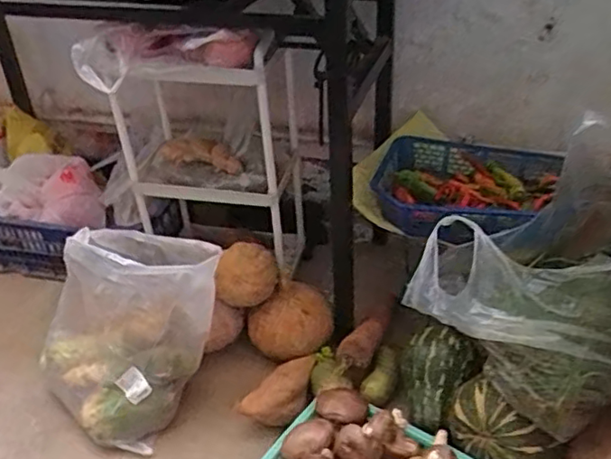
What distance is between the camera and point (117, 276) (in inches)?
36.11

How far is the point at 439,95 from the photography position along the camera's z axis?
3.811 ft

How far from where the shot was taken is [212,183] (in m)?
1.078

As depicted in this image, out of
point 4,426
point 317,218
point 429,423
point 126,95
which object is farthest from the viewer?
point 317,218

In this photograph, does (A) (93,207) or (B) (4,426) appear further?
(A) (93,207)

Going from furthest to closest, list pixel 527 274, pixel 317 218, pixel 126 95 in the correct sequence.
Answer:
pixel 317 218 → pixel 126 95 → pixel 527 274

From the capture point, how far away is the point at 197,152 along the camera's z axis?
1114mm

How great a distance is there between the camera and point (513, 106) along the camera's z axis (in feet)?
3.663

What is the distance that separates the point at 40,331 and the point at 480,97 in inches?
37.58

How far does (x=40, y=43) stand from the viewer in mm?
1387

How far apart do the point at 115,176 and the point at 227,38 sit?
1.714 ft

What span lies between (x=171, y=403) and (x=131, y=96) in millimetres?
613

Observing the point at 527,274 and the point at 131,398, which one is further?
the point at 131,398

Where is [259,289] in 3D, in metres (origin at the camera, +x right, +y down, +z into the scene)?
(-0.078, 0.102, 1.026)

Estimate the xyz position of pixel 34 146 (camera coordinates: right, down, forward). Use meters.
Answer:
(-0.591, -0.180, 1.321)

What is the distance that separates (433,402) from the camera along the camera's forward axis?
3.015 ft

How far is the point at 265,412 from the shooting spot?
95.1 cm

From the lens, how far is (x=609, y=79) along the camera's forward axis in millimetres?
1019

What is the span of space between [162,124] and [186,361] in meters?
0.500

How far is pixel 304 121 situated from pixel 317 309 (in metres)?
0.402

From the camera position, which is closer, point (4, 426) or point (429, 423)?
point (429, 423)

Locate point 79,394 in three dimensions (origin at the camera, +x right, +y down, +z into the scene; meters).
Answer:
(-0.364, 0.266, 0.977)

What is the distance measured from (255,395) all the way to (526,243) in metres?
0.476
